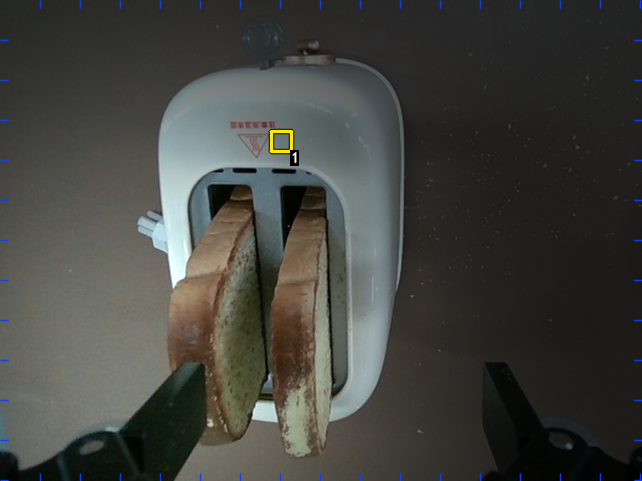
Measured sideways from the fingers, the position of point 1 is 3.8 centimeters left.
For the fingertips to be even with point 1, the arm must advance 8.5 centimeters.
